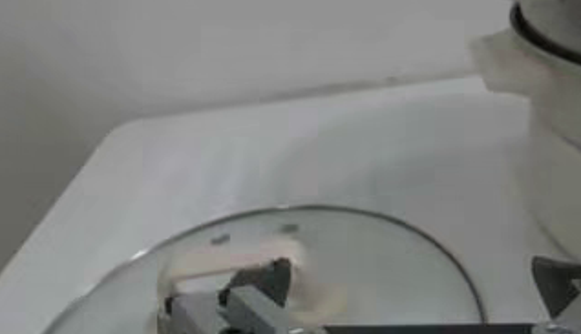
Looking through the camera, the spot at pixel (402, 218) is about 464mm away.
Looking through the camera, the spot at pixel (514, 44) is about 359mm away.
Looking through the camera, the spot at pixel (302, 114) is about 669mm away.
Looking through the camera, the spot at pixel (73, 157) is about 785mm away.
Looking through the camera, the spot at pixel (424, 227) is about 450mm away.
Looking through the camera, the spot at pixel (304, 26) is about 679mm away.
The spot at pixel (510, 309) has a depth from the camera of 360mm.
